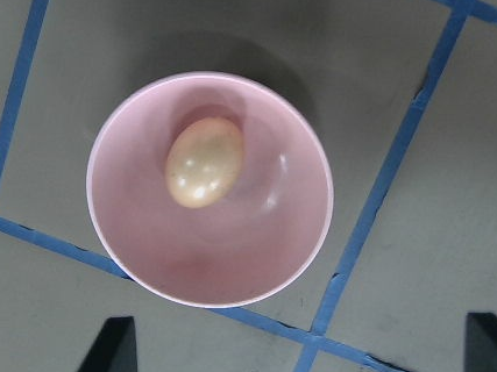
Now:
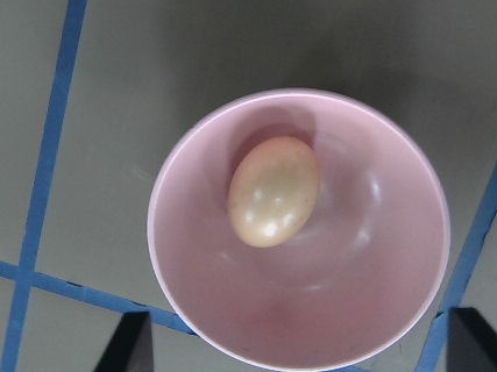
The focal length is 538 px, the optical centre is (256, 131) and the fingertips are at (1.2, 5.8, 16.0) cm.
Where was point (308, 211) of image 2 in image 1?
[232, 181]
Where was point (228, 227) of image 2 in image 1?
[164, 188]
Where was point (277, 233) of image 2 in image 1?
[205, 196]
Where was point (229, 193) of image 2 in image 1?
[167, 160]
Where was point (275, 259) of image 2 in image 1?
[200, 218]
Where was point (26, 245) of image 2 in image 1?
out of view
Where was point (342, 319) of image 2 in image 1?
[248, 269]
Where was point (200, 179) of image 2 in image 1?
[139, 144]
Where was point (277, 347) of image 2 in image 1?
[191, 287]
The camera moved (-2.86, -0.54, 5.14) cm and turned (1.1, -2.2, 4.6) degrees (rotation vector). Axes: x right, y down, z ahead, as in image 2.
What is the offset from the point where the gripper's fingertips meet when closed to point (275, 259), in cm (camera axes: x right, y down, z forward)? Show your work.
Same point in image 1: (200, 218)
Lens distortion: small
With the camera's turn undone = (200, 218) rotated by (-1.1, 2.2, -4.6) degrees = (228, 232)
Disparity in x = 228 - 275 = -47 px
Pixels from centre = 228 - 256 = -28 px
Depth = (focal length * move right - pixels from centre * move ahead) / disparity = (538 * (-2.86) - (-28) * 5.14) / (-47) = (-1538.68 - (-143.92)) / (-47) = -1394.76 / (-47) = 29.7 cm
Right of the camera = (x - centre x) * depth / focal length = (275 - 256) * 29.7 / 538 = 1.0 cm
Down from the camera = (y - centre y) * depth / focal length = (259 - 131) * 29.7 / 538 = 7.1 cm
Offset = (right, down, depth) - fingertips = (1.0, 7.1, 29.7) - (1.2, 5.8, 16.0) = (-0.2, 1.3, 13.7) cm
Would closing now pinch that exact spot? no
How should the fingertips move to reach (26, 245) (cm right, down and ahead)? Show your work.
Same point in image 1: out of view, so can't triangulate
Estimated depth: about 31.0 cm
Right of the camera = (x - centre x) * depth / focal length = (26 - 256) * 31.0 / 538 = -13.3 cm
Down from the camera = (y - centre y) * depth / focal length = (245 - 131) * 31.0 / 538 = 6.6 cm
Offset = (right, down, depth) - fingertips = (-13.3, 6.6, 31.0) - (1.2, 5.8, 16.0) = (-14.5, 0.8, 15.0) cm
Would closing now pinch that exact spot? no
